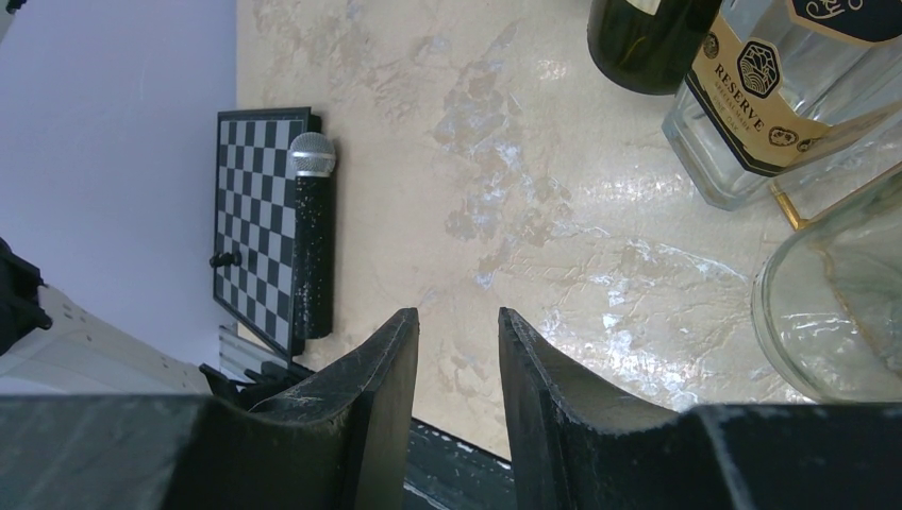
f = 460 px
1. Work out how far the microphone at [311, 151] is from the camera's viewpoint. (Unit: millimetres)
Approximately 494 mm.
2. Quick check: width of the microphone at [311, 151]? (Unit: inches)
Approximately 1.6 in.
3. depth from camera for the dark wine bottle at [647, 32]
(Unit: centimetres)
Approximately 20.4 cm.
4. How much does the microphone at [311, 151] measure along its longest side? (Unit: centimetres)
Approximately 23.0 cm.
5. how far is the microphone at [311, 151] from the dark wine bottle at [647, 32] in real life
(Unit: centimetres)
Approximately 37.9 cm.
